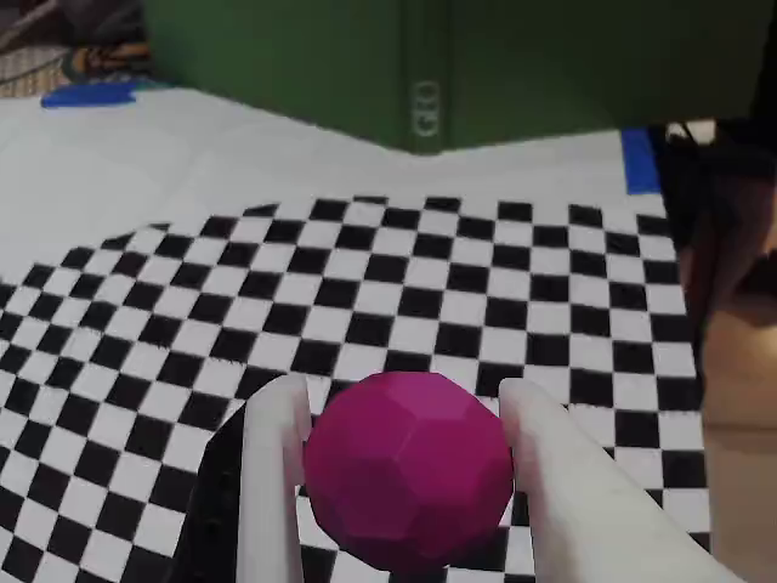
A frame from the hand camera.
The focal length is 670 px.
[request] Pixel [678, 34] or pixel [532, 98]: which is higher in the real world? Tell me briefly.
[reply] Of pixel [678, 34] and pixel [532, 98], pixel [678, 34] is higher.
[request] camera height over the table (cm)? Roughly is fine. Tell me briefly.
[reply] The lens's height over the table is 23 centimetres.
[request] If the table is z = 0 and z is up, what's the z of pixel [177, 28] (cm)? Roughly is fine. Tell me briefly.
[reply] Measured up from the table, pixel [177, 28] is at 6 centimetres.
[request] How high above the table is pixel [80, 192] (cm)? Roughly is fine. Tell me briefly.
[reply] Pixel [80, 192] is 0 centimetres above the table.
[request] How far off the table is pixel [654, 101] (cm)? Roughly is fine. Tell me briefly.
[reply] Measured up from the table, pixel [654, 101] is at 2 centimetres.
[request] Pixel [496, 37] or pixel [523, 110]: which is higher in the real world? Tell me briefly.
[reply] The one that's higher is pixel [496, 37].
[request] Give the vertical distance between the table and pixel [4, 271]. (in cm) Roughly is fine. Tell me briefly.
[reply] Measured up from the table, pixel [4, 271] is at 0 centimetres.
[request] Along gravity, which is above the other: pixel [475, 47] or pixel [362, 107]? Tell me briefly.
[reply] The one that's higher is pixel [475, 47].
